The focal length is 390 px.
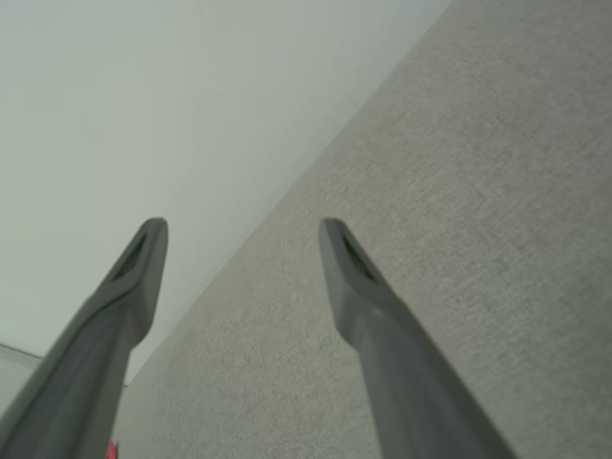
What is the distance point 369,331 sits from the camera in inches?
3.15

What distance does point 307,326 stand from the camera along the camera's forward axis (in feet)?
0.98

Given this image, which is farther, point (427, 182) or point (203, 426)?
point (203, 426)

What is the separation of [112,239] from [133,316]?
713 millimetres

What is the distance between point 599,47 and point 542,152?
6.5cm

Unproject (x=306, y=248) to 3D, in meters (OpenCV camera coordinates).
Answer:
(-0.001, 0.017, 0.358)

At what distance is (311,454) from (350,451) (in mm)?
32

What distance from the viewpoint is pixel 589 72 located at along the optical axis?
21.5 centimetres

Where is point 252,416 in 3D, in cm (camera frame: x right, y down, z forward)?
(-4.3, 14.8, 30.5)

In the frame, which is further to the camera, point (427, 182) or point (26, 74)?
point (26, 74)

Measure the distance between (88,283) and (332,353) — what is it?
694 millimetres

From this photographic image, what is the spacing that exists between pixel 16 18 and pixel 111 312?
0.62 m

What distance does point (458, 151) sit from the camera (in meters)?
0.26

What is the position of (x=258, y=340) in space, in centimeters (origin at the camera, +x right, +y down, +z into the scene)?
(-4.4, 10.1, 34.9)

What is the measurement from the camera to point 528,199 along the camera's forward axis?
0.21 m

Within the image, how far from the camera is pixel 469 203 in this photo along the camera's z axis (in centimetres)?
23.6

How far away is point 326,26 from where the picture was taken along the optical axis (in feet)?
1.73

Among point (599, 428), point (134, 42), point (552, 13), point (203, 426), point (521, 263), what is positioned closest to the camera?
point (599, 428)

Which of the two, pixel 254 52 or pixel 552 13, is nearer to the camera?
pixel 552 13

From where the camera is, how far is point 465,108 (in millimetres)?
276

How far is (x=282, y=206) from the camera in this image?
46.7cm

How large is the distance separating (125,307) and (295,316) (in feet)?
0.82

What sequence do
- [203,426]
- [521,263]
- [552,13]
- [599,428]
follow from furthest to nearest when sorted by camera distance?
[203,426]
[552,13]
[521,263]
[599,428]
